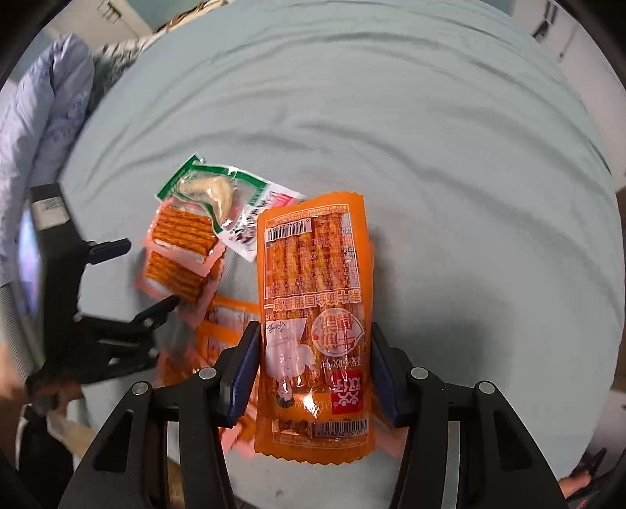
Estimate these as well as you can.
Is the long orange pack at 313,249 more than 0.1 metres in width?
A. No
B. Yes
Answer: A
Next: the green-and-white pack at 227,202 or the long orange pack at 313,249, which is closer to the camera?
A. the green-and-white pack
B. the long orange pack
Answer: B
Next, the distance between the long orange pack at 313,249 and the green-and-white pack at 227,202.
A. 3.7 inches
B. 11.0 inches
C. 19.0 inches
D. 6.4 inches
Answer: A
